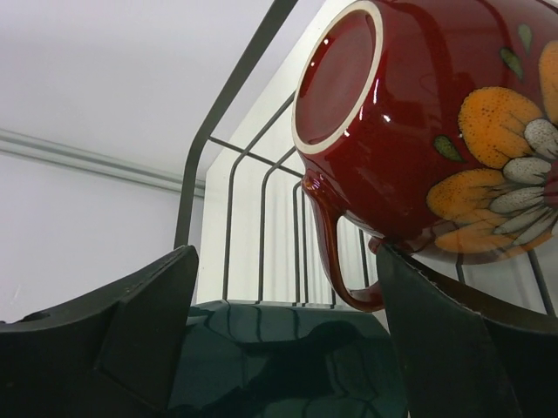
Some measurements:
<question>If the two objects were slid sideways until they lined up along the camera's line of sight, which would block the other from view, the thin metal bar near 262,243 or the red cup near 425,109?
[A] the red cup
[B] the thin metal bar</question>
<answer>A</answer>
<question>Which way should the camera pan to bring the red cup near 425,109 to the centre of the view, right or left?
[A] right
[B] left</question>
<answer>A</answer>
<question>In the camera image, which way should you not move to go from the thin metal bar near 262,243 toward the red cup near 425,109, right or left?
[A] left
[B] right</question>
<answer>A</answer>
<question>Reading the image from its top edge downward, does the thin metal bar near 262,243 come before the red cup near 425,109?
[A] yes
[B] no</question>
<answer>B</answer>
